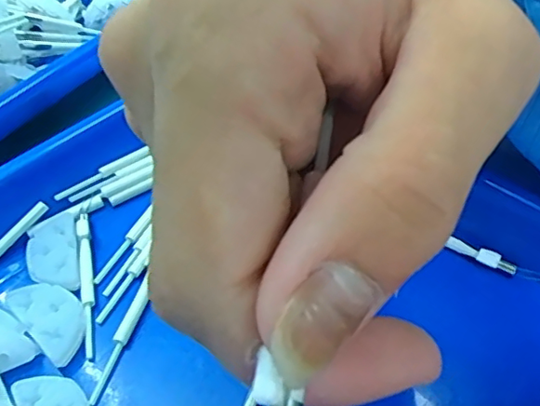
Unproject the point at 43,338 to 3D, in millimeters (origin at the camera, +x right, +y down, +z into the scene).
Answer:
(-82, 49, 216)

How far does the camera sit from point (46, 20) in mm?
332

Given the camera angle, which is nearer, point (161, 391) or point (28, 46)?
point (161, 391)

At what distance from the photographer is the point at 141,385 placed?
8.11 inches

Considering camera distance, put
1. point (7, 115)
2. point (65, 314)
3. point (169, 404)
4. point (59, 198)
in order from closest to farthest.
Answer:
point (169, 404)
point (65, 314)
point (59, 198)
point (7, 115)

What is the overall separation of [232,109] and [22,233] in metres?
0.200

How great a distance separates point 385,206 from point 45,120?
0.288 m

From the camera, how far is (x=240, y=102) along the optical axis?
84 millimetres

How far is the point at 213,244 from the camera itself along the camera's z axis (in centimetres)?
8.5

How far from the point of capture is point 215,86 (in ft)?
0.275

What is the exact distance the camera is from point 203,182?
8.5 centimetres

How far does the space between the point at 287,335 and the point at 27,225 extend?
0.208m

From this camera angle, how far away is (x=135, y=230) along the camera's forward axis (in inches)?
9.88

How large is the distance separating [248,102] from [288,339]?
0.114ft

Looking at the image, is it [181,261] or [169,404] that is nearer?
[181,261]

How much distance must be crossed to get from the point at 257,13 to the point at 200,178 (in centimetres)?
2.6

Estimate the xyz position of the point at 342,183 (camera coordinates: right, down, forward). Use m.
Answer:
(0.011, -0.003, 0.084)

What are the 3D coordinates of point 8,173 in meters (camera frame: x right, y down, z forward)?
(-0.112, -0.013, 0.252)

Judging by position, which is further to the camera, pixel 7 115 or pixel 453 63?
pixel 7 115

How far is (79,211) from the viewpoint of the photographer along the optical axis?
0.859 ft

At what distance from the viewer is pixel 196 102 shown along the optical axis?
85 mm

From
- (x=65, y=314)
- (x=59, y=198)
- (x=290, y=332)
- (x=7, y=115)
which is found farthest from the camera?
(x=7, y=115)

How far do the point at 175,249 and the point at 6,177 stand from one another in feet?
0.634
